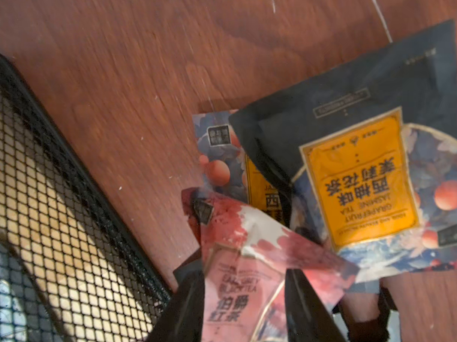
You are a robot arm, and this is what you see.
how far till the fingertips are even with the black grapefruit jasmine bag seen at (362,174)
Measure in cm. 1.8 cm
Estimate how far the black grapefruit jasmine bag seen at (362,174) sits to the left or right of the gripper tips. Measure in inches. Right by 1.6 in
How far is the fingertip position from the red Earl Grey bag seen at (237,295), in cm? 0.6 cm
